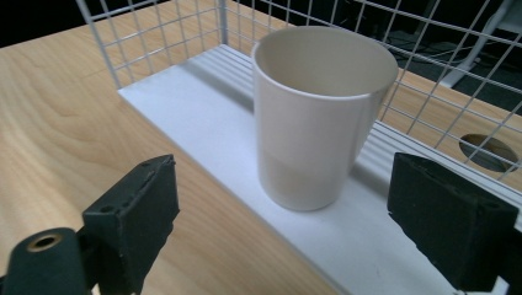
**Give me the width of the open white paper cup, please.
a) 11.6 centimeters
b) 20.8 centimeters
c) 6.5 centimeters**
c) 6.5 centimeters

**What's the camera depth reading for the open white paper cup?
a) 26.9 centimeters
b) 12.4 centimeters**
b) 12.4 centimeters

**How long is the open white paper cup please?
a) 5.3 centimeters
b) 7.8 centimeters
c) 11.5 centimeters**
c) 11.5 centimeters

